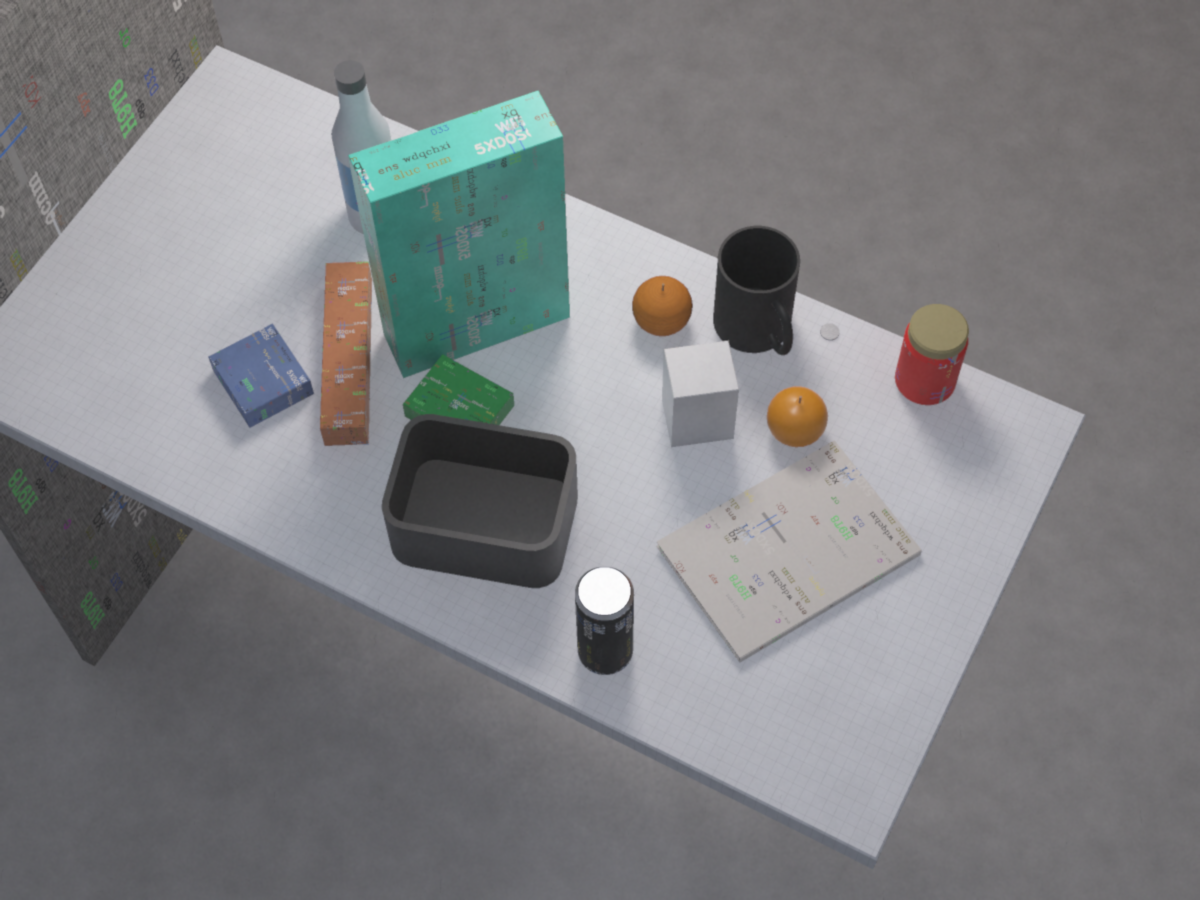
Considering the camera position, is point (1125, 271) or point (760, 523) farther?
point (1125, 271)

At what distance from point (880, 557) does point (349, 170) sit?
0.670 m

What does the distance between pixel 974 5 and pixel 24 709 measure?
1873mm

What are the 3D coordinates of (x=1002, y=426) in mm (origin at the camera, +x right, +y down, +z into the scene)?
(409, -24, 1903)

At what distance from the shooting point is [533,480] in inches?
73.74

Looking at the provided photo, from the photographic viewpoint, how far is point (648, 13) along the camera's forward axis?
312.0 centimetres

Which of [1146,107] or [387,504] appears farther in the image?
[1146,107]

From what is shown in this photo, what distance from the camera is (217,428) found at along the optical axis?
6.264 ft

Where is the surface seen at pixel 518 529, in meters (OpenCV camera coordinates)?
(-0.080, 0.078, 1.846)

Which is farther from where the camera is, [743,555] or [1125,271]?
[1125,271]

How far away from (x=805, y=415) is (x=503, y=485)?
308 mm

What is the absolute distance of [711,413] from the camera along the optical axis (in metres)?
1.846

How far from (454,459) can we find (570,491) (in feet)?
0.497

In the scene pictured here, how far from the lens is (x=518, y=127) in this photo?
67.56 inches

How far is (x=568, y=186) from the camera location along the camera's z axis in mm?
2945

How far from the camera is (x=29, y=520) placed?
7.305ft

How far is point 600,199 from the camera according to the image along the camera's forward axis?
9.619 ft

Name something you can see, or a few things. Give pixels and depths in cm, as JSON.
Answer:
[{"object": "box", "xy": [699, 393], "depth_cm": 181.2}, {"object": "can", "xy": [604, 620], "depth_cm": 165.9}]
